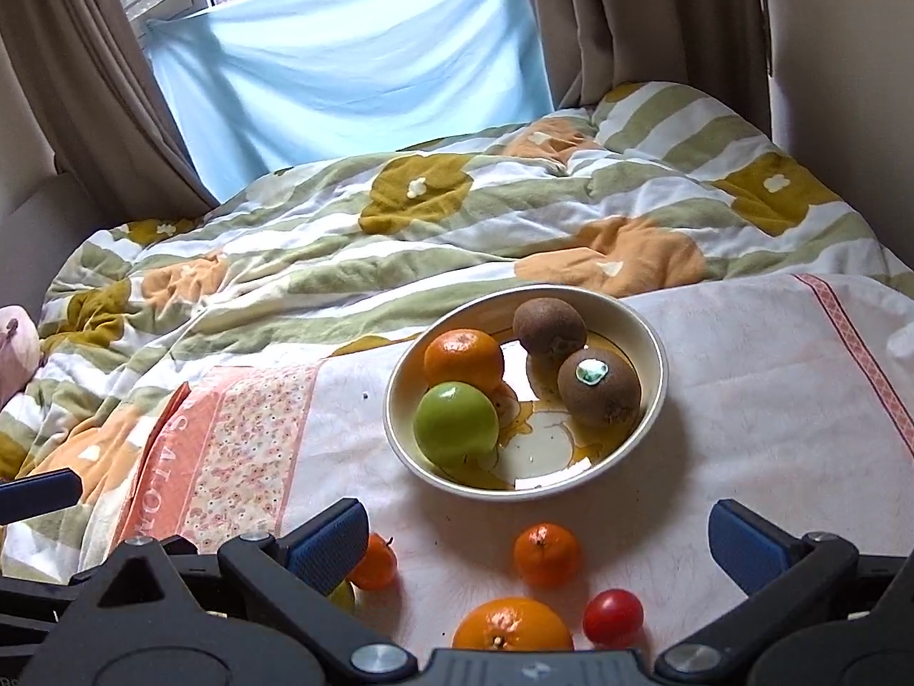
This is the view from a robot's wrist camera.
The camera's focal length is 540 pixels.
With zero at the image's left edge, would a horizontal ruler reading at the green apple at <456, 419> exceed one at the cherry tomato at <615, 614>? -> No
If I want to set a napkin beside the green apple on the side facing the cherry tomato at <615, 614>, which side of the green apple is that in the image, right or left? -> Right
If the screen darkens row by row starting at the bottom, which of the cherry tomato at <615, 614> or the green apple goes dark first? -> The cherry tomato
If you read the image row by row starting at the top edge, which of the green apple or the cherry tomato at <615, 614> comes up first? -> The green apple
